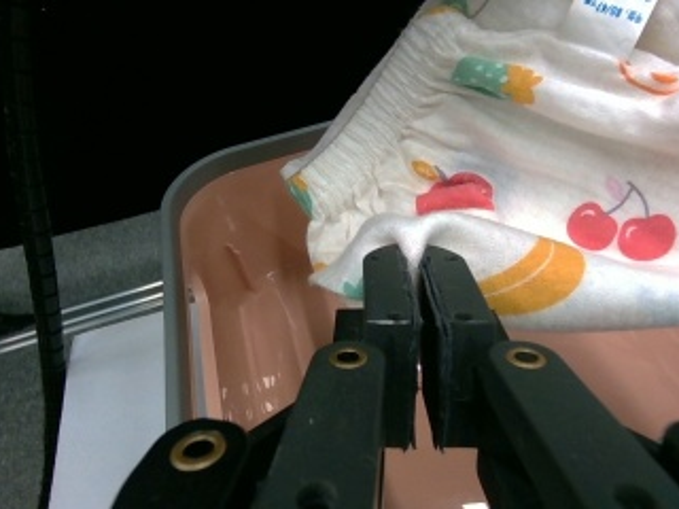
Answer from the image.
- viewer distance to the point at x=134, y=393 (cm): 25.3
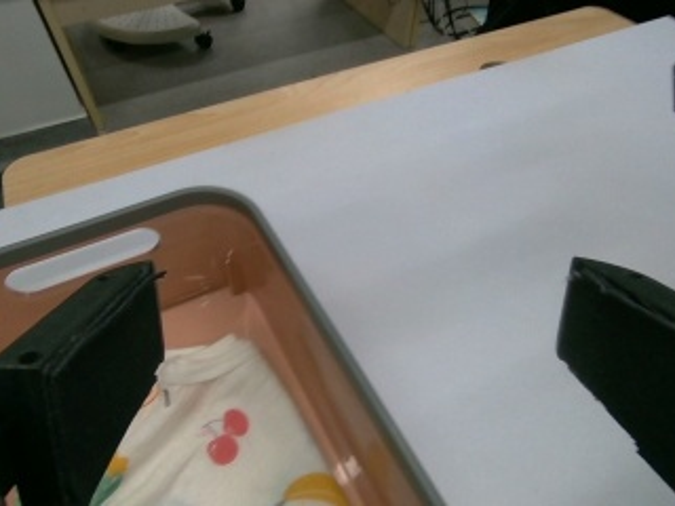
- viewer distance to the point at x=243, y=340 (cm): 27.0
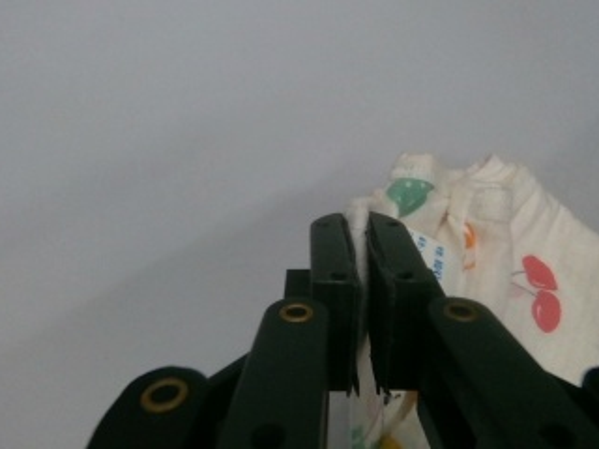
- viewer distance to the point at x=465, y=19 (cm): 26.5
